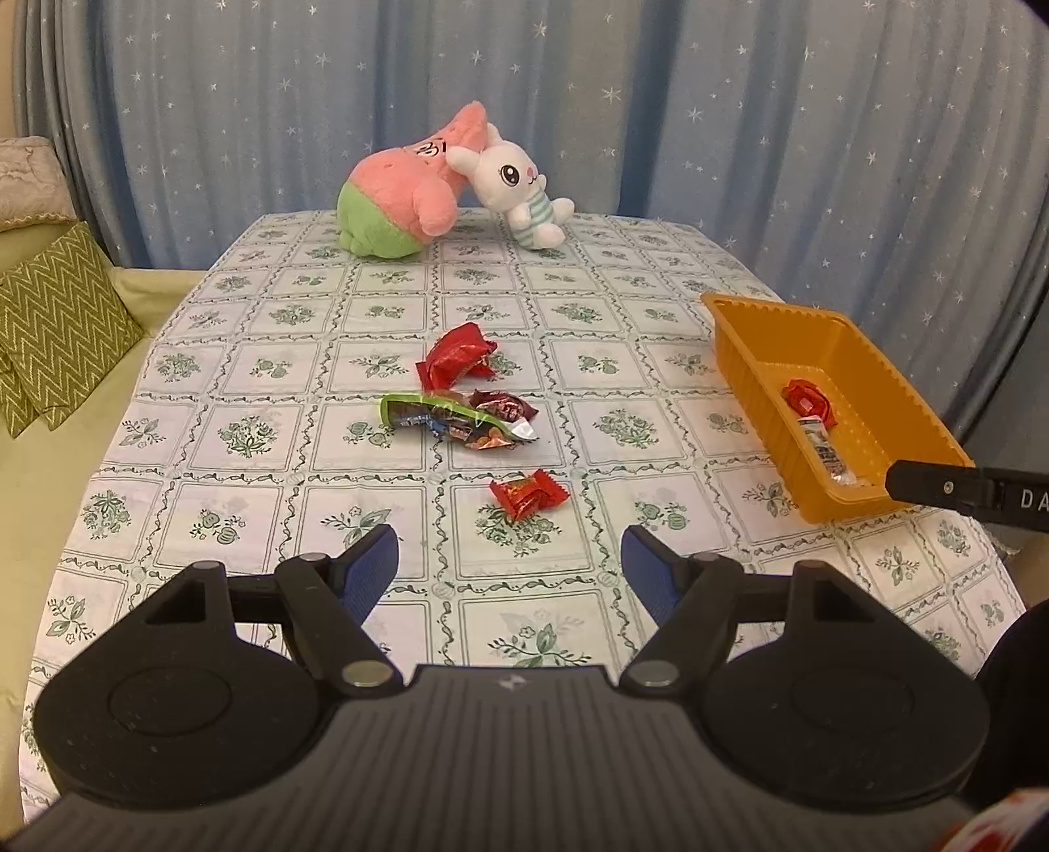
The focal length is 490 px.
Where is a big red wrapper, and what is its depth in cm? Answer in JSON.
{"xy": [803, 394], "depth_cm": 41.9}
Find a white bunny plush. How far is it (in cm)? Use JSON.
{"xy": [504, 179], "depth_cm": 56.3}
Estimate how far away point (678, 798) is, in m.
0.04
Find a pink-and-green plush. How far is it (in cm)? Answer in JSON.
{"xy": [398, 199], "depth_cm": 51.8}
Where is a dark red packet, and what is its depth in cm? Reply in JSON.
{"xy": [460, 353], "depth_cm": 39.3}
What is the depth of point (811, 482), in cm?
30.3
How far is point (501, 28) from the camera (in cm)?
67.2
